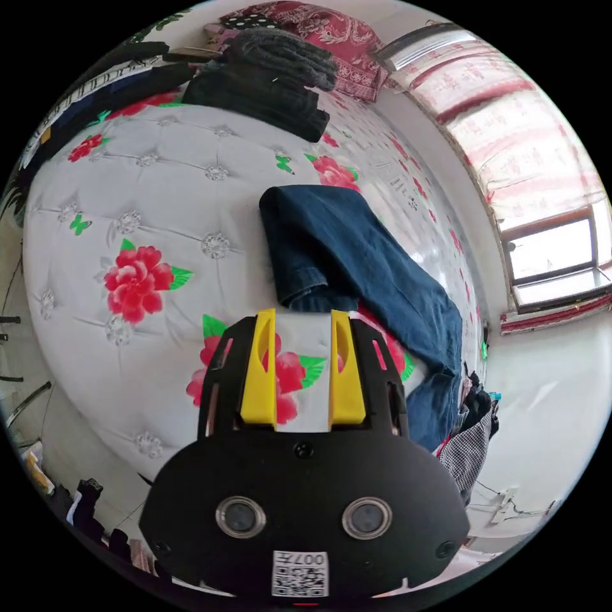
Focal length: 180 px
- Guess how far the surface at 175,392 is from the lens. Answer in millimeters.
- 144mm
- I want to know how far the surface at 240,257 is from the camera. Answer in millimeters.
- 210mm
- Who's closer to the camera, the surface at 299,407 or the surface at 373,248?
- the surface at 299,407
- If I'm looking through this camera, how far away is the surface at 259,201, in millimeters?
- 235mm
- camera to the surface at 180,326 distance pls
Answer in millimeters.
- 161mm
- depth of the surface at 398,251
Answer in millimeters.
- 392mm
